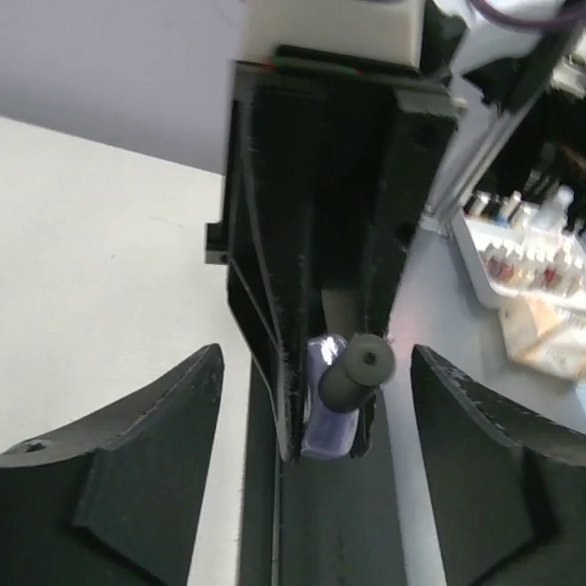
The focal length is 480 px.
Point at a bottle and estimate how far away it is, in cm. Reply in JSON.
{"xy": [553, 214], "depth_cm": 89.3}
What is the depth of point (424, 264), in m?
0.797
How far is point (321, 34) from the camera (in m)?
0.148
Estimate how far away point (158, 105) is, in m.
0.729
